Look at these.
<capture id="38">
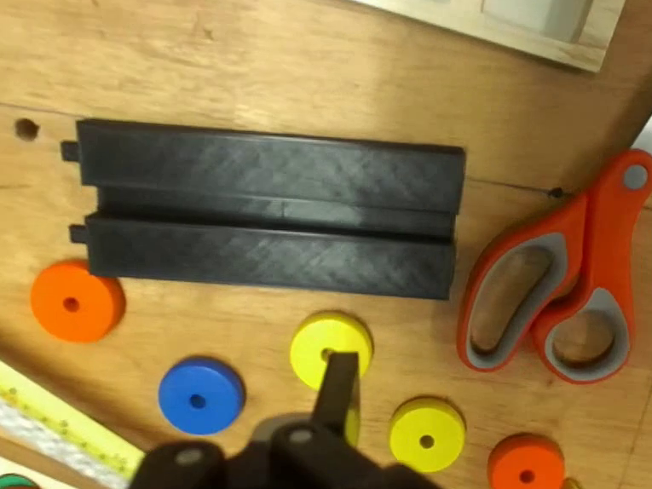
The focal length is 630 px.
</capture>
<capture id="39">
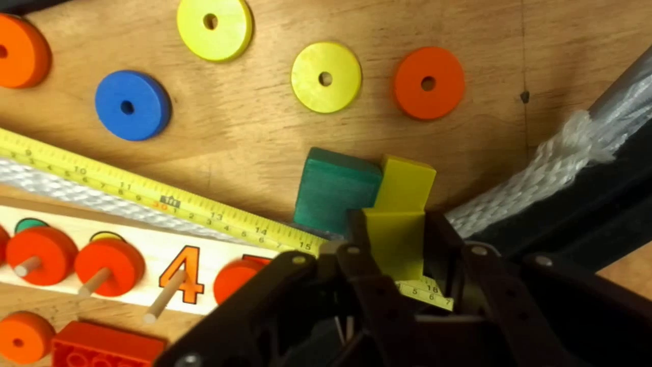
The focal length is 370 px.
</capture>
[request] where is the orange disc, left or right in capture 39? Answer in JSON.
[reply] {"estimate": "right"}
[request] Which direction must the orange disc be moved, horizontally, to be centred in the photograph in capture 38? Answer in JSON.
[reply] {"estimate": "right"}
